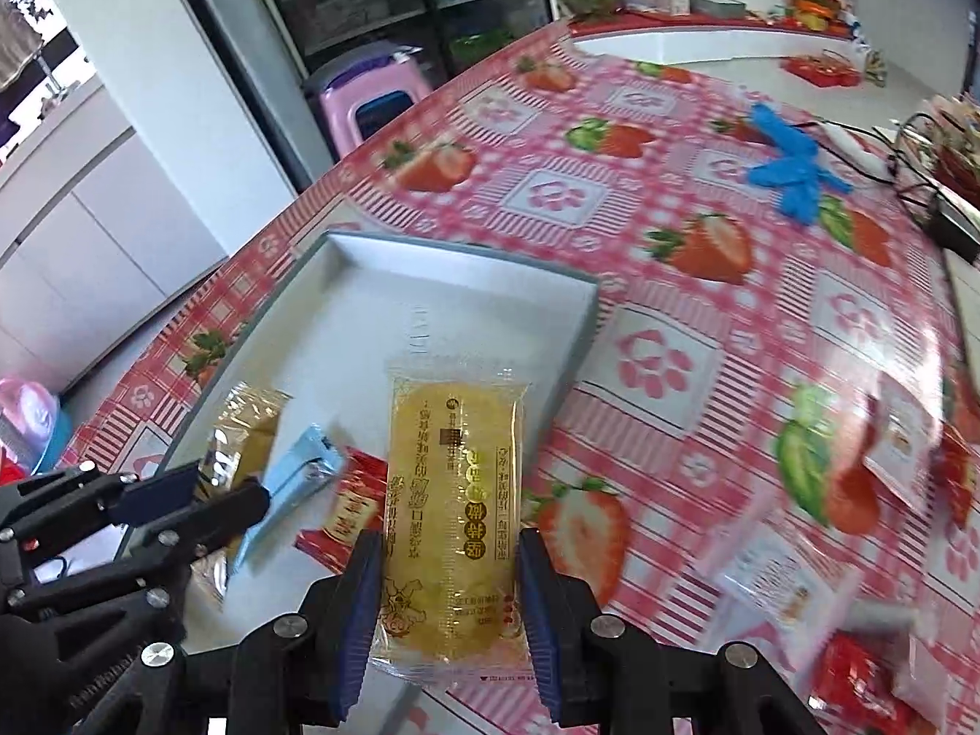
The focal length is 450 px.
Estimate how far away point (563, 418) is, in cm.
23.4
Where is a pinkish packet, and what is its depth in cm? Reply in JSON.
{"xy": [763, 564], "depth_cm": 15.8}
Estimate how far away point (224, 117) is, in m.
0.824
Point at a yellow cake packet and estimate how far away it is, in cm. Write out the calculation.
Pixel: (454, 435)
Edge pixels: (384, 527), (518, 533)
Span in pixels = √((518 - 384)² + (533 - 527)²) = 134 px
Real span ≈ 3.6 cm
Distance from the camera = focal length × real span / span in pixels = 450 × 3.6 / 134 = 12.1 cm
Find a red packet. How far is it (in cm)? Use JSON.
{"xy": [357, 511], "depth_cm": 20.3}
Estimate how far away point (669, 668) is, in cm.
6.7
